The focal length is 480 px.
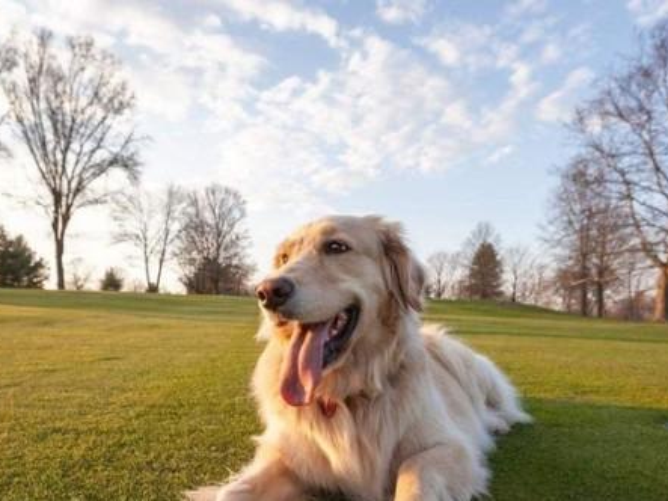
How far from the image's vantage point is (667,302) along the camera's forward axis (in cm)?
2667

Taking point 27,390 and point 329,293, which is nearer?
point 329,293

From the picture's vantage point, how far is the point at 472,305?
34.4 m

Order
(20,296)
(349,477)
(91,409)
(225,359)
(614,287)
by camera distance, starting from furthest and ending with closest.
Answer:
(614,287) > (20,296) > (225,359) > (91,409) > (349,477)

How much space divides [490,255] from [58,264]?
46.8 metres

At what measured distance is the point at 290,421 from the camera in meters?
2.64

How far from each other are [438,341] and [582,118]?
27.3m

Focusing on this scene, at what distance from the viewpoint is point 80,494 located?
217 cm

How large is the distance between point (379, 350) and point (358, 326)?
0.63 ft

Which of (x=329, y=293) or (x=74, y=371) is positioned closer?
(x=329, y=293)

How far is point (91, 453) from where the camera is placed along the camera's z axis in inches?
106

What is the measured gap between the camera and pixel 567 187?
97.3ft

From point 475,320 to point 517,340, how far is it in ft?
28.5

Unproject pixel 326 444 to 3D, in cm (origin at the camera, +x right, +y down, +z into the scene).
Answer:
(-5, 102, 254)

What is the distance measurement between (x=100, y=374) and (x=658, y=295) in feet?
95.5

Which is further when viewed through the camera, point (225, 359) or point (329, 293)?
point (225, 359)

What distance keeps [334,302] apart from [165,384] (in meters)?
3.07

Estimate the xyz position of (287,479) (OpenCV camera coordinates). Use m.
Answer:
(-0.25, 1.19, 2.47)

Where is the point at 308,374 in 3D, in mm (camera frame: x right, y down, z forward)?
(-143, 658, 2532)

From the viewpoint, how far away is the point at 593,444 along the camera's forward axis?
349 centimetres

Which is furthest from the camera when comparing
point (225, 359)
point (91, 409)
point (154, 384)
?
point (225, 359)

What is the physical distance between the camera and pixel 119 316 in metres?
14.4

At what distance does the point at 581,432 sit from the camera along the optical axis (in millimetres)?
3802
